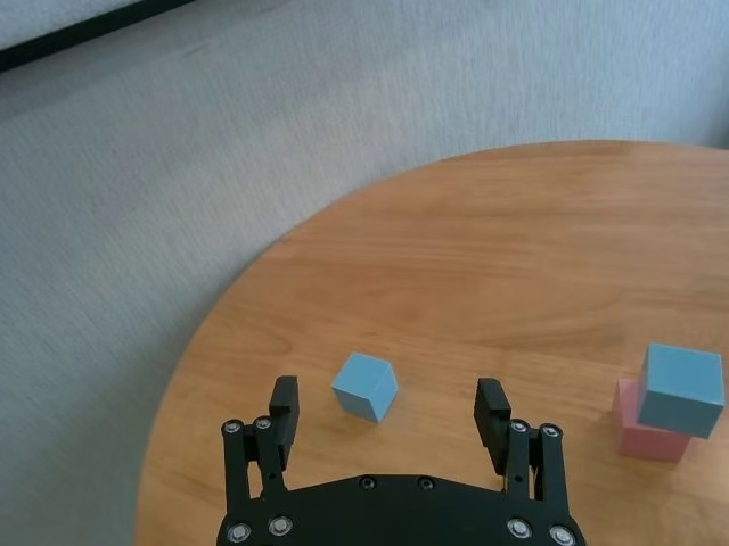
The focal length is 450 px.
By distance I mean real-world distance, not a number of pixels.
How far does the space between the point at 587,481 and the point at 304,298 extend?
26.5 cm

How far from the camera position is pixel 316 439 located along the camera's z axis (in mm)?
304

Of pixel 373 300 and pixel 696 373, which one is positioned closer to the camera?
pixel 696 373

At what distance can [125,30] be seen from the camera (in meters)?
0.346

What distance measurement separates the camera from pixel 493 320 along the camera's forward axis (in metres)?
0.342

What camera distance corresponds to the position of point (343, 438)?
0.299 meters

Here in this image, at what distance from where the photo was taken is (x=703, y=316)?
298 mm

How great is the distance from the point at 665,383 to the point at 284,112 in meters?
0.397

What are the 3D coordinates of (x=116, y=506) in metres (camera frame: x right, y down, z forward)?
(-0.281, 0.266, 0.512)

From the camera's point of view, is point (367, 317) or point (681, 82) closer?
point (367, 317)

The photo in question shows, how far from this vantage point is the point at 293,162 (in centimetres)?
48.3

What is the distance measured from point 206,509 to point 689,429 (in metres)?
0.278

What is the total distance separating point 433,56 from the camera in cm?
54.0

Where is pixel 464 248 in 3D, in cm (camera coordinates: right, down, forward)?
(9.7, -2.7, 41.3)

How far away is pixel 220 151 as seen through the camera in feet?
1.414

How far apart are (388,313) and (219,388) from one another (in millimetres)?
152
